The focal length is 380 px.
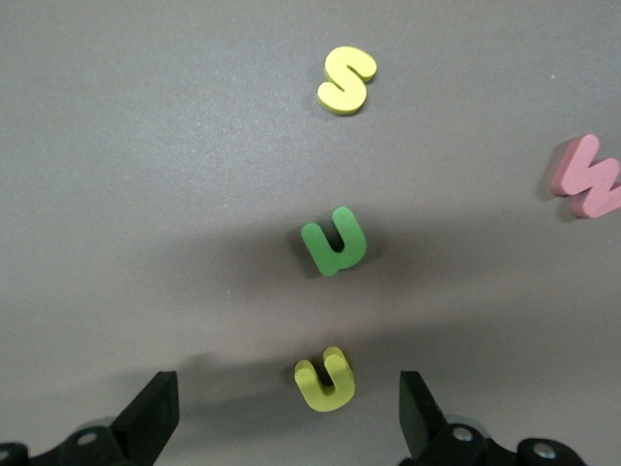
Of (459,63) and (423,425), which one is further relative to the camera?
(459,63)

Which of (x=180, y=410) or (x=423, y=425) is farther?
(x=180, y=410)

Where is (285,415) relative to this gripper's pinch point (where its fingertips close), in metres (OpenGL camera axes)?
(-0.002, -0.019, -0.008)

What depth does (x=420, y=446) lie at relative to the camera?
0.12m

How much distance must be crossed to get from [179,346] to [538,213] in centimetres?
16.9

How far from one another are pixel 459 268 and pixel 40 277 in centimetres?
18.3

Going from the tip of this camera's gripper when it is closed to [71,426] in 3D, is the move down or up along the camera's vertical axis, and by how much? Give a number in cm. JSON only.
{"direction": "down", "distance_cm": 2.4}

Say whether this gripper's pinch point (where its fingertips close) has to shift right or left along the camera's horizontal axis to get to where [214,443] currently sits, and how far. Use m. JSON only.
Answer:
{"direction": "left", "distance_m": 0.035}

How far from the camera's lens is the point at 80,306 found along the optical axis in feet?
0.54

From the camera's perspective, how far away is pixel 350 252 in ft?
0.51

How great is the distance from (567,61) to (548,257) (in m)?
0.08

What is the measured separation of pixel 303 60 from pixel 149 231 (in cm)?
9.6

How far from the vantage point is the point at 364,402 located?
6.78 inches

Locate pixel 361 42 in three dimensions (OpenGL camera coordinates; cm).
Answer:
(2.0, 8.0, -15.3)

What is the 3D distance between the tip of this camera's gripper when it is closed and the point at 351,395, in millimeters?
28

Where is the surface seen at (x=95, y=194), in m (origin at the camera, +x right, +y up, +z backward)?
(-0.092, 0.018, -0.157)

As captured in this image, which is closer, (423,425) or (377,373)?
(423,425)

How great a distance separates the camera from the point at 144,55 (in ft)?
0.50

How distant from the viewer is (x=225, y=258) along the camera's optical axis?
16.2 cm

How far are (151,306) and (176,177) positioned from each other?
0.188ft

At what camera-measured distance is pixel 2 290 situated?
0.16 metres

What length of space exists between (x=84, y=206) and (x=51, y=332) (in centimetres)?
5.8

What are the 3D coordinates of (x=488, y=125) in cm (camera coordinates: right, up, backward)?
(7.4, 4.7, -15.9)

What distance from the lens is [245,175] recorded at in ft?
0.52

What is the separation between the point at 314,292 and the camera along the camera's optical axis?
0.542ft
